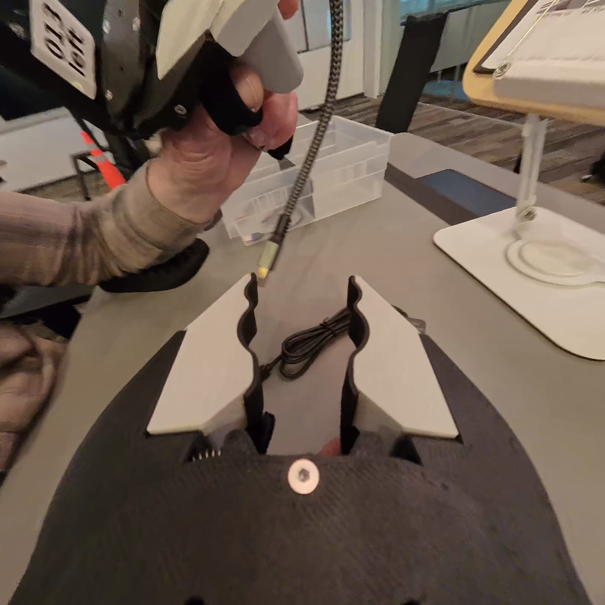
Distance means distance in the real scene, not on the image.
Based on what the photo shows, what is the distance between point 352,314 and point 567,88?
0.258m

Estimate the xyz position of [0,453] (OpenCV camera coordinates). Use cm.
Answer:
(-28.2, 14.1, 23.7)

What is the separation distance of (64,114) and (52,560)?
557.2cm

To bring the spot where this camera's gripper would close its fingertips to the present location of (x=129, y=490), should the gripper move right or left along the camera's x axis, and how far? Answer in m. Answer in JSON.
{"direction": "left", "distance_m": 0.035}

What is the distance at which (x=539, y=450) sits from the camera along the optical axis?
18.3 cm

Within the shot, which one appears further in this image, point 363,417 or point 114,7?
point 114,7

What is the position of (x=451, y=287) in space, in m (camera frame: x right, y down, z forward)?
(0.175, -0.018, 0.299)

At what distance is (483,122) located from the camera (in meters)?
2.738

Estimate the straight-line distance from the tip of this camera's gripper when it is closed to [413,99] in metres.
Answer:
1.161

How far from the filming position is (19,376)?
0.285m

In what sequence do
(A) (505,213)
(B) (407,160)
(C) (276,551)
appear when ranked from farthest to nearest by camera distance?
(B) (407,160) → (A) (505,213) → (C) (276,551)

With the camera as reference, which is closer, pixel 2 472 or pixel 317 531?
pixel 317 531

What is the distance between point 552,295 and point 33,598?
1.240 ft

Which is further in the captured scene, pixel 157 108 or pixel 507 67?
pixel 507 67

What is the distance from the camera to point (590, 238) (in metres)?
0.305

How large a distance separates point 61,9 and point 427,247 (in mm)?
385

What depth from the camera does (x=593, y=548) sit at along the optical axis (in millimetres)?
148

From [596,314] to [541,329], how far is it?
0.055 m

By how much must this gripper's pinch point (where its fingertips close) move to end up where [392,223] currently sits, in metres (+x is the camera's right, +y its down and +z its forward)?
(0.145, -0.113, 0.258)

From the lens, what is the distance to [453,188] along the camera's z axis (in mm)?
448

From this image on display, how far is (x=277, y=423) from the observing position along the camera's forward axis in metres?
0.230

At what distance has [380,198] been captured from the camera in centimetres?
47.1

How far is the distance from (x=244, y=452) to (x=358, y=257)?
33.9cm

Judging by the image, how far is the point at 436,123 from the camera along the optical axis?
2.986m

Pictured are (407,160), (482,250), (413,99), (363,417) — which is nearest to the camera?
(363,417)

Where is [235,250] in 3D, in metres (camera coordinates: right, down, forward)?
(-0.116, -0.089, 0.438)

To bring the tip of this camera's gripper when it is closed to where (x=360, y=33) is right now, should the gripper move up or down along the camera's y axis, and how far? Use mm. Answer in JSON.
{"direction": "up", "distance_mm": 4210}
